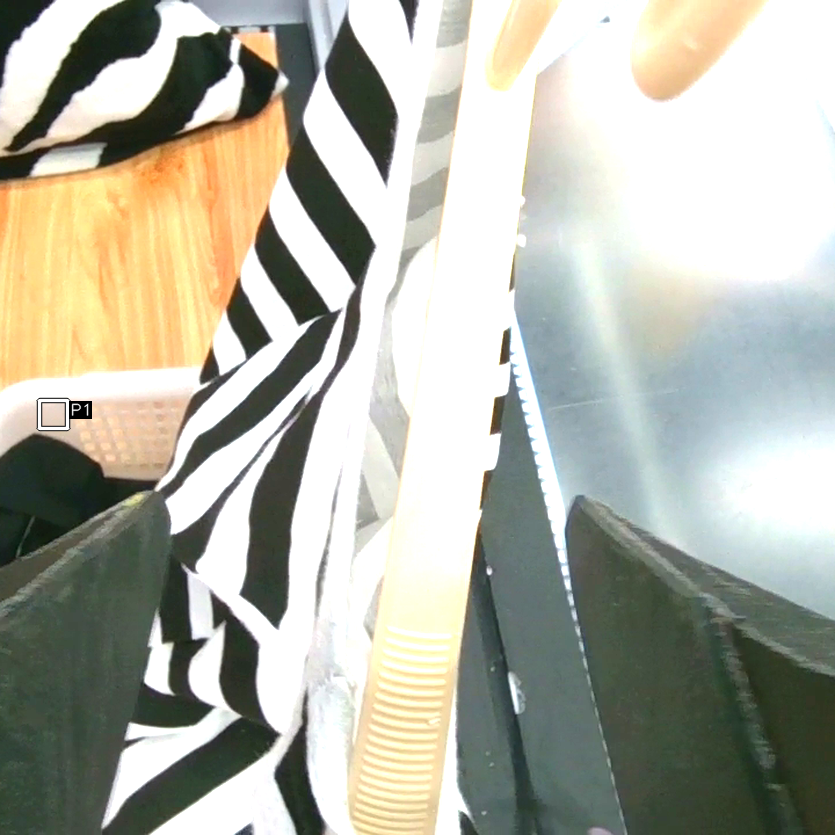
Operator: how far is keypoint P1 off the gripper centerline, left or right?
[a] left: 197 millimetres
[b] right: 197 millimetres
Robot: [a] left: 197 millimetres
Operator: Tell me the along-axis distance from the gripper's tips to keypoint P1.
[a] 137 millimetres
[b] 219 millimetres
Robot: [b] 219 millimetres
